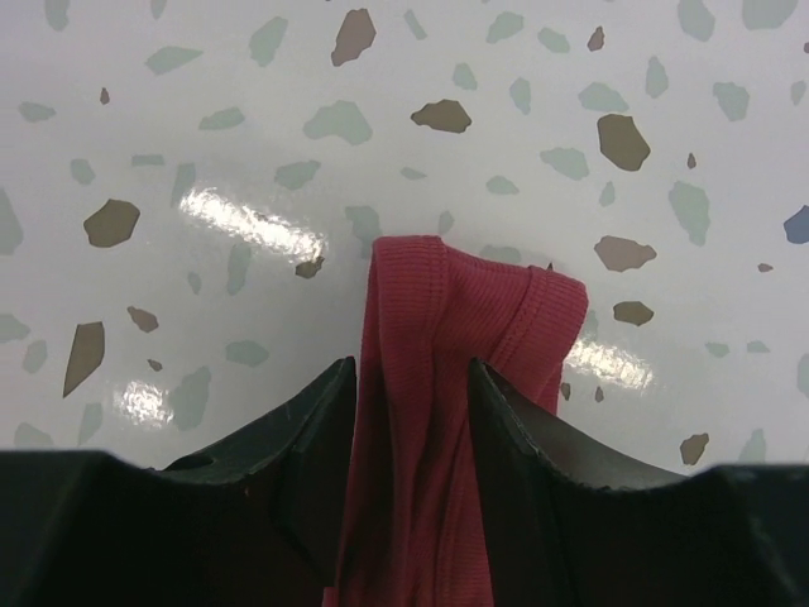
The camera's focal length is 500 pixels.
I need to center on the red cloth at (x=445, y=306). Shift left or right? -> right
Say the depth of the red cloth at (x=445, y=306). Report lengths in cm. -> 14.6 centimeters
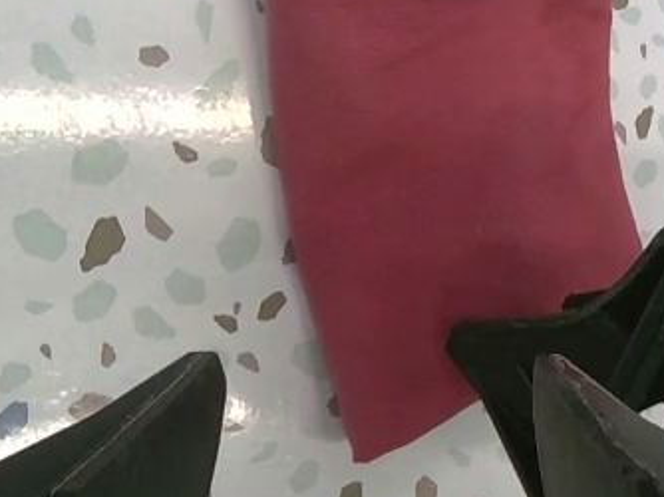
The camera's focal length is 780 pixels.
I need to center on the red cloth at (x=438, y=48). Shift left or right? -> right
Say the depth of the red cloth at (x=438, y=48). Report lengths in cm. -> 31.6 centimeters
